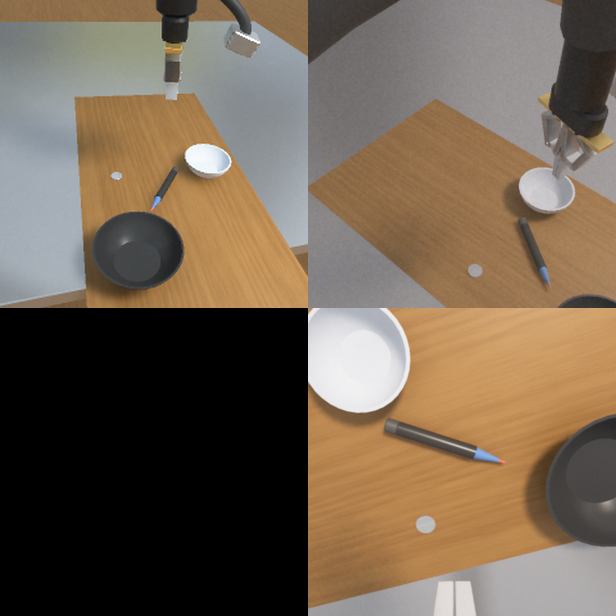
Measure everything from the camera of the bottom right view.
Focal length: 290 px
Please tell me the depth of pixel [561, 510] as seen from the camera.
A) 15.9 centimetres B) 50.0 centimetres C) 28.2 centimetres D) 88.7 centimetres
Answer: C
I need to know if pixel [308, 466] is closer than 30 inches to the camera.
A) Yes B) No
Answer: A
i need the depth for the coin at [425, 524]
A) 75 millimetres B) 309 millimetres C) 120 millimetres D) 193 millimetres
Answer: B
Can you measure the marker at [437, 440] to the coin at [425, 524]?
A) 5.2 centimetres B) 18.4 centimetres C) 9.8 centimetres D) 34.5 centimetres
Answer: C
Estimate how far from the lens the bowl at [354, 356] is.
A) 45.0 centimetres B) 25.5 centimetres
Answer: B
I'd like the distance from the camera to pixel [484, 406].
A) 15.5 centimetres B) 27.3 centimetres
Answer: B
